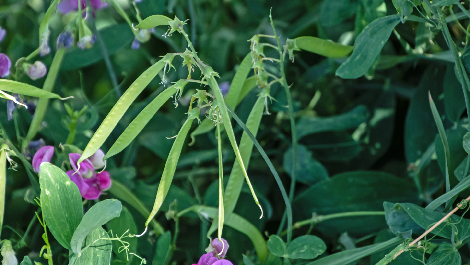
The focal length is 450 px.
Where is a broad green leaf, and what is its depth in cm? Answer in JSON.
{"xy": [354, 199], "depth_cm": 28.7}
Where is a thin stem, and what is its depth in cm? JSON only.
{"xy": [290, 116], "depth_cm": 23.8}
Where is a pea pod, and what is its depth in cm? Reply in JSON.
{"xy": [245, 157], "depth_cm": 24.1}
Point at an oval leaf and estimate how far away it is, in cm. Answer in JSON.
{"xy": [59, 203], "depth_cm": 21.6}
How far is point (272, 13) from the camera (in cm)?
38.0
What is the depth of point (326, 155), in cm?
32.5
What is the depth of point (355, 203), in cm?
28.6
